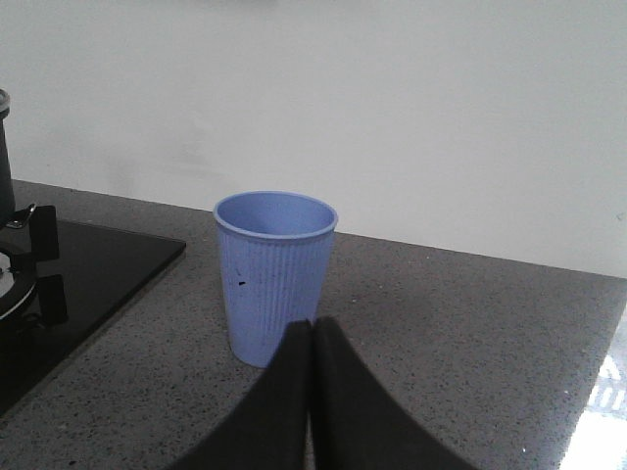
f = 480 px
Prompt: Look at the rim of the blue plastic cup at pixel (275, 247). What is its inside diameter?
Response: Roughly 7.9 cm.

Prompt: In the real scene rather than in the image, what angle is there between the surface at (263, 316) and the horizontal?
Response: Roughly 81 degrees.

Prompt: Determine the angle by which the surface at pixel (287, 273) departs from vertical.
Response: Roughly 7 degrees.

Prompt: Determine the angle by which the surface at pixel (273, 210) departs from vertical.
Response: Roughly 16 degrees.

